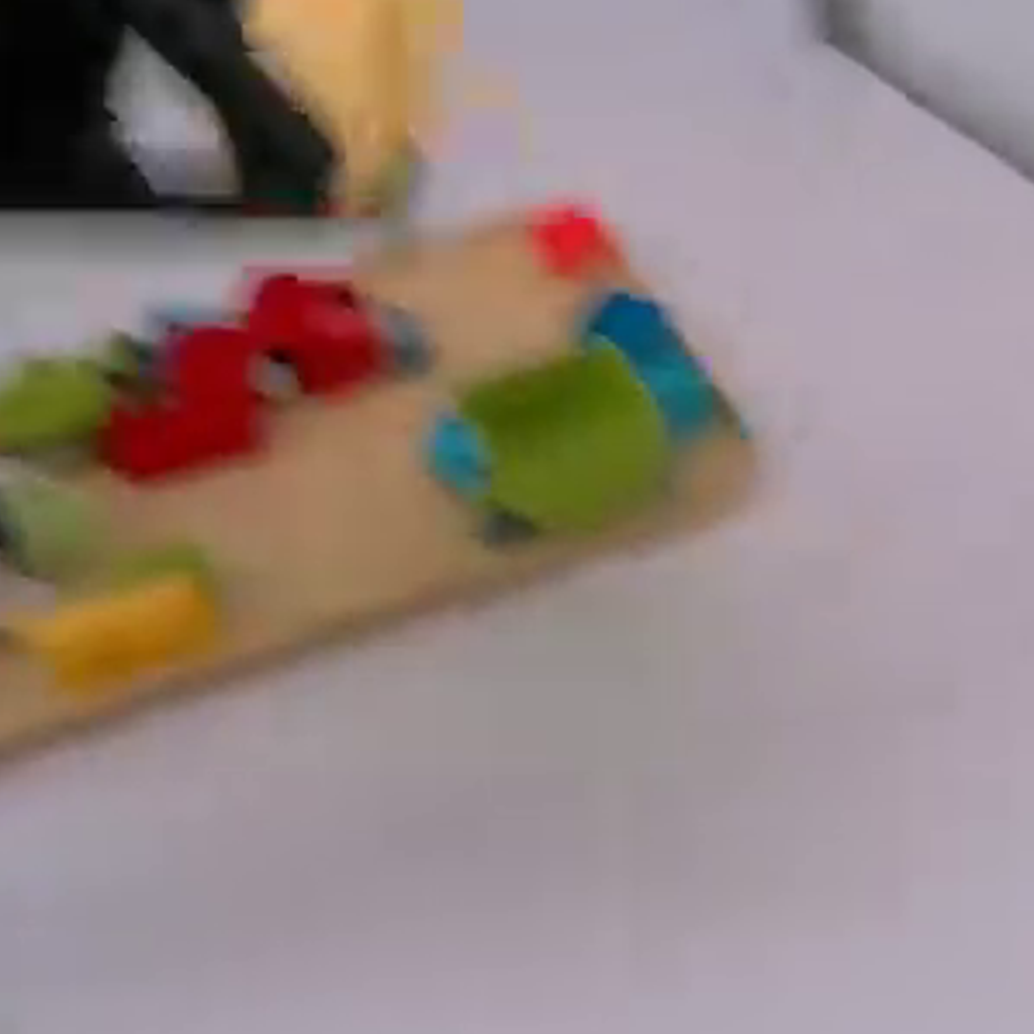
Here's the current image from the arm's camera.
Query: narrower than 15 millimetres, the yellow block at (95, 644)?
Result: no
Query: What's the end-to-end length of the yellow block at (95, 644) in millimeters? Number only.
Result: 62
